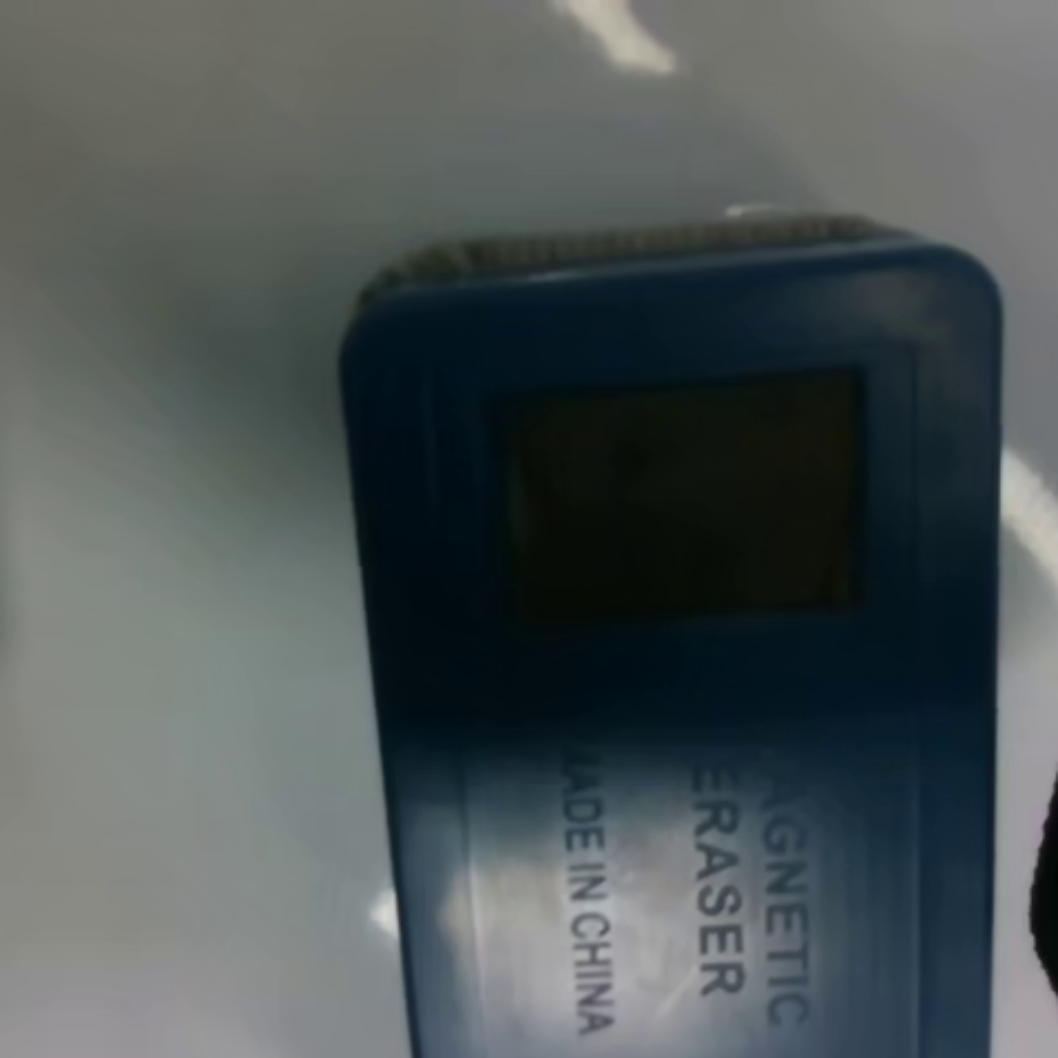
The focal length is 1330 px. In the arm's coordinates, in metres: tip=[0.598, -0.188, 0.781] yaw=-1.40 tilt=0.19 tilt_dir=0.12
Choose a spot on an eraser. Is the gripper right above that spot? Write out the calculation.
Eraser: pixel (704, 665)
Going straight down, the gripper lands at: (485, 708)
Error right in the picture ≈ 0.018 m
Error up in the picture ≈ 0.019 m
Picture right, in the arm's axes = (cos(yaw), sin(yaw)) = (cos(-1.40), sin(-1.40)) = (0.170, -0.985)
Picture up, in the arm's axes = (-sin(yaw), cos(yaw)) = (0.985, 0.170)
Move = error right · picture right + error up · picture up = 0.018 · (0.170, -0.985) + 0.019 · (0.985, 0.170) = (0.022, -0.014) m
Goal = tip + move = (0.598, -0.188) + (0.022, -0.014) = (0.620, -0.202) m
Length of the move = √(0.022² + (-0.014)²) = 0.026 m
Lined up (within 0.02 m)? 0.026 ≥ 0.02, so no
